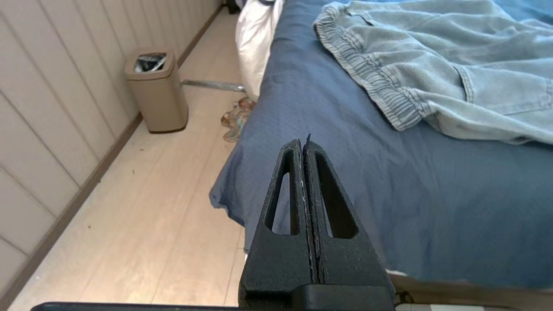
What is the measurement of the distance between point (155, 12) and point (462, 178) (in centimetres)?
149.6

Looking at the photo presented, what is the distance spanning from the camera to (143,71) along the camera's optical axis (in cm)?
114.7

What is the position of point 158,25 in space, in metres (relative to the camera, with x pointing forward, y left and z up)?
(1.386, 0.589, 0.665)

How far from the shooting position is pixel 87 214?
1.018m

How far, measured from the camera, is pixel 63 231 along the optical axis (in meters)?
0.982

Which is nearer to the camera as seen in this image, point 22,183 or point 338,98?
point 338,98

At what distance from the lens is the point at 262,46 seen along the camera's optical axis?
0.941 m

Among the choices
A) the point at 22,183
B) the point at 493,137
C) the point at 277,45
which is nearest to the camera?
the point at 493,137

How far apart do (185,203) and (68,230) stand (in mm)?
409

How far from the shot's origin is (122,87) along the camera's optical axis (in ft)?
3.962

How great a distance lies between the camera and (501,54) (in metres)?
0.431

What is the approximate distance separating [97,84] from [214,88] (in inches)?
21.60

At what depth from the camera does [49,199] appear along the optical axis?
36.77 inches

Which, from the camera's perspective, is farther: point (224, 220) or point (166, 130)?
point (166, 130)

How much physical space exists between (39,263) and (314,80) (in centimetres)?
107.9

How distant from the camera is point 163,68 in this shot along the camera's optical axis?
1087 millimetres

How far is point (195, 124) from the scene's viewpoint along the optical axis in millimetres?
1315

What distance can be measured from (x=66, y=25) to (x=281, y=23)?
30.99 inches

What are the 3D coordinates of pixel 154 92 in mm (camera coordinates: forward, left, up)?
(1122, 491, 268)

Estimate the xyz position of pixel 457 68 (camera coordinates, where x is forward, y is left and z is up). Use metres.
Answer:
(0.369, -0.239, 0.121)

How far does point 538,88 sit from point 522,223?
0.174m

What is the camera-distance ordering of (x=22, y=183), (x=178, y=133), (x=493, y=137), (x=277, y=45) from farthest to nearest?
(x=178, y=133), (x=22, y=183), (x=277, y=45), (x=493, y=137)

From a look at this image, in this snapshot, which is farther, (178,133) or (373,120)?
(178,133)
